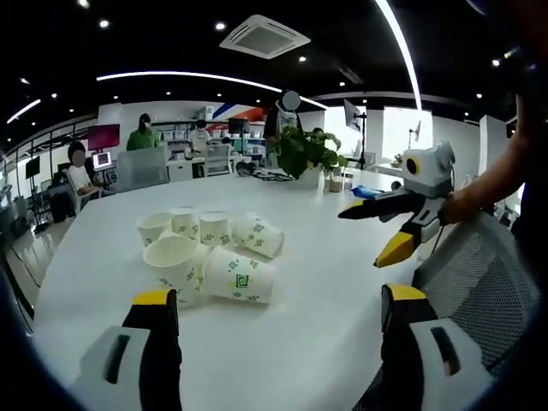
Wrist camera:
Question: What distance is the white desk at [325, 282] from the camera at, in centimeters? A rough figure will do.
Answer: 26

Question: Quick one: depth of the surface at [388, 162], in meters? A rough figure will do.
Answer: 4.74

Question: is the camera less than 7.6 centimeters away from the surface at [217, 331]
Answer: No

